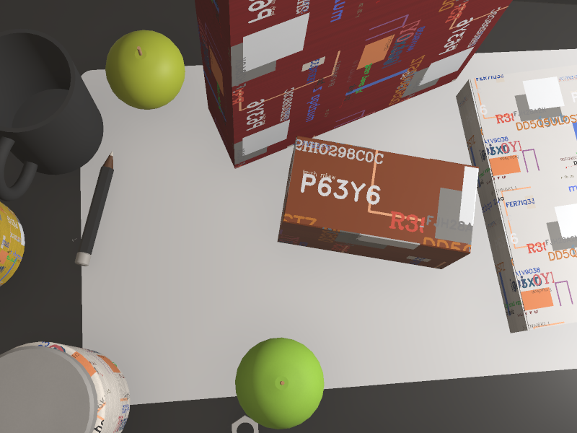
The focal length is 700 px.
[request] what depth is the pencil at pixel 95,213 at
Give it in meters. Digits only.
[reply] 0.54
[request] Which of these two is further from the camera: point 16,417, point 303,431?
[reply] point 303,431
[request] For this image, determine the depth of the box at pixel 379,203. Give it in meters. Digits only.
[reply] 0.49
[request] Need the closer of point 80,408 and point 124,370 to the camera.
[reply] point 80,408
[request] Looking at this photo, what's the depth of point 404,11? Give it in meters. Digits only.
[reply] 0.41
[request] How far is point 146,40 from me, looking through this camera? Give it in meters. Digits only.
[reply] 0.53
[request] Find the distance between point 217,148 and the camera. Give it in meters. Digits only.
[reply] 0.57
